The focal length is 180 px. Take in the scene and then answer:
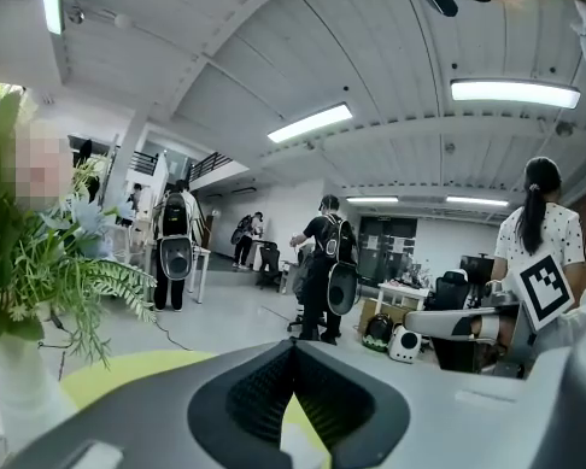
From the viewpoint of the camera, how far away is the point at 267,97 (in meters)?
2.096

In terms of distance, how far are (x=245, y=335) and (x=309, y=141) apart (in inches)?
102.57

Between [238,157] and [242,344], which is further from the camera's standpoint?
[238,157]

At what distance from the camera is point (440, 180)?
296.3cm

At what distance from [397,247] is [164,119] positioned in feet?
19.775

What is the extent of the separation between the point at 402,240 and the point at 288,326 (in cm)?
437.2

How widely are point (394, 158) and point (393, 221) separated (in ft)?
8.917

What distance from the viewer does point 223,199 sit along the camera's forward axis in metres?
5.856

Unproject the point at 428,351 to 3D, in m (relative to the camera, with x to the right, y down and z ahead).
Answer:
(1.767, 1.458, 1.736)

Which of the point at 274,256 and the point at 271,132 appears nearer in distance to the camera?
the point at 271,132

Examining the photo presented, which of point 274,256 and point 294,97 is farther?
point 274,256

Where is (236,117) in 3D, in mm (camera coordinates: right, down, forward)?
(-854, -1834, 2559)

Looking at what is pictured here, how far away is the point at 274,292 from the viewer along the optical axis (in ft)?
12.121

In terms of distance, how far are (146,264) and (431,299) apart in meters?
3.790

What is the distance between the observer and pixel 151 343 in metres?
1.085

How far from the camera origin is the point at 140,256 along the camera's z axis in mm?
1937

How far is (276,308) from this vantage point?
8.978 feet

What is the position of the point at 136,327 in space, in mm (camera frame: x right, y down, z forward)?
(-1426, 806, 1213)

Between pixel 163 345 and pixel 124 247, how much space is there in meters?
1.305

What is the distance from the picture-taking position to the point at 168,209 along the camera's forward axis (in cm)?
175.1

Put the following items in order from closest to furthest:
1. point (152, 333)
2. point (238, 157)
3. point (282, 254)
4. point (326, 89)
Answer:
point (152, 333) < point (326, 89) < point (238, 157) < point (282, 254)

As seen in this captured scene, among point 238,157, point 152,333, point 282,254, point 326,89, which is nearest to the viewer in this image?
point 152,333

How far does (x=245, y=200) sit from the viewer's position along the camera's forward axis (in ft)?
17.445
